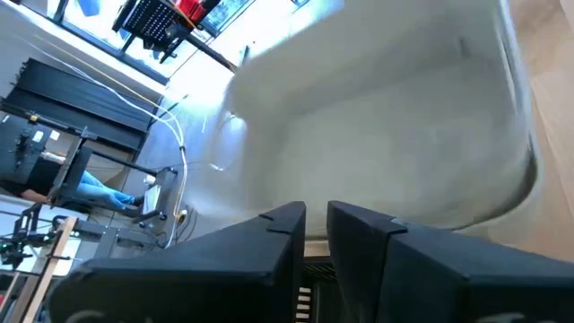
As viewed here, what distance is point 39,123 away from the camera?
94.55 inches

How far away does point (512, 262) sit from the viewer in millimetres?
50

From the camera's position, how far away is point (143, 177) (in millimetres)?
3394

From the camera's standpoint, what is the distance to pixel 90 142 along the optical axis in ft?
9.650

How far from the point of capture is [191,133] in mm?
3002

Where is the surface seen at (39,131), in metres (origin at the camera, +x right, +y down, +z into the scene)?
(-2.090, -0.275, 2.393)

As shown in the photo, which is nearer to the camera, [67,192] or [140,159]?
[67,192]

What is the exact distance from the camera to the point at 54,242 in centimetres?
224.2

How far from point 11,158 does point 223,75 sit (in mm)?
1915

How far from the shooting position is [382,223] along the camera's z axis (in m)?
0.072

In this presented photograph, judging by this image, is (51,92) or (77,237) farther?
(51,92)

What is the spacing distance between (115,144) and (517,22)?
439.6 centimetres

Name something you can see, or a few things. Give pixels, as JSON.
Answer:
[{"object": "white basket", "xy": [386, 125]}, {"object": "black basket", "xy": [309, 280]}]

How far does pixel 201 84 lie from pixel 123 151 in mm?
1566

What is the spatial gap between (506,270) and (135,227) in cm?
325.0

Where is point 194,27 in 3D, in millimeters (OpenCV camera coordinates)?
(-714, -1029, 2164)

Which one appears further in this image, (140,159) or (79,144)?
(140,159)

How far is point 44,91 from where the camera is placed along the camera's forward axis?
3514mm
